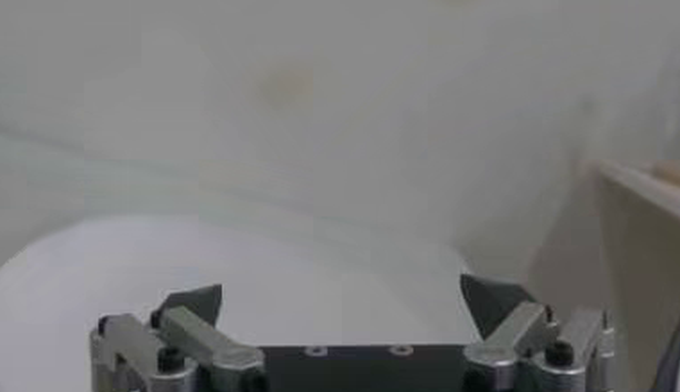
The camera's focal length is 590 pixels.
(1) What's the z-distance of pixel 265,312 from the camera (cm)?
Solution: ~46.3 centimetres.
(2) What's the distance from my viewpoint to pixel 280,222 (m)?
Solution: ~0.665 metres.
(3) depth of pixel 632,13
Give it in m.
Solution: ~0.687 metres.
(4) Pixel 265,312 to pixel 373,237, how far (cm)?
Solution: ~26.4 centimetres.
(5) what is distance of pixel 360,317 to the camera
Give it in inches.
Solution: ~19.4 inches.
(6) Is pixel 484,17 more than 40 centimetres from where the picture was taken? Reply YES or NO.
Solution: YES.
